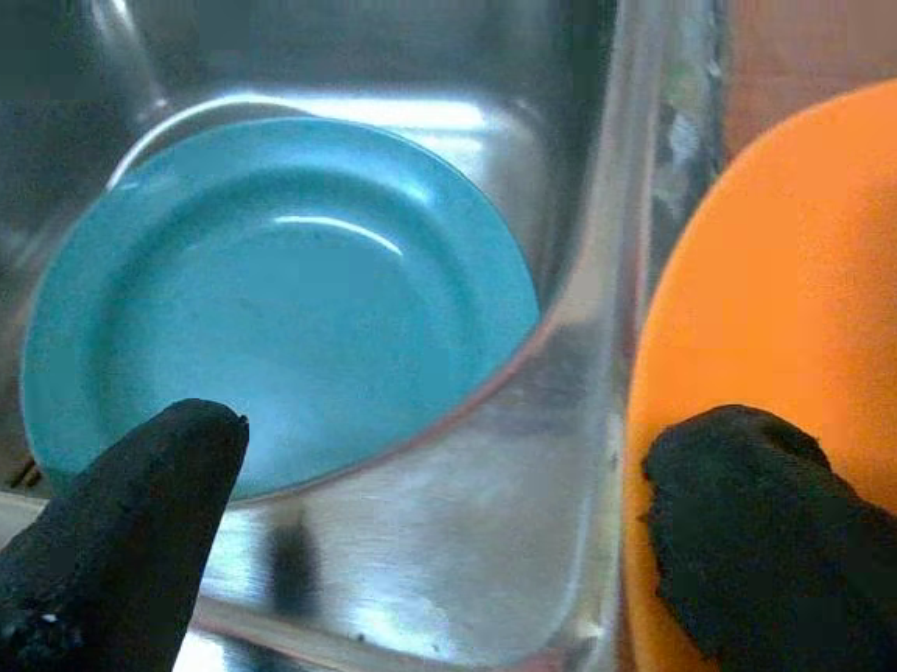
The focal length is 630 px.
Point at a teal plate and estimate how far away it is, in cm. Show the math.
Pixel: (282, 294)
Endpoints: (20, 382), (506, 229)
Size in pixels = sqrt((506 - 20)^2 + (382 - 229)^2) = 510 px
Real size ≈ 22.0 cm
Depth = focal length * real size / size in pixels = 630 * 22.0 / 510 = 27.2 cm
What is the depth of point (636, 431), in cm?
10.3
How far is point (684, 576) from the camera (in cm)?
8.6
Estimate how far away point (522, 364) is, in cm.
12.9
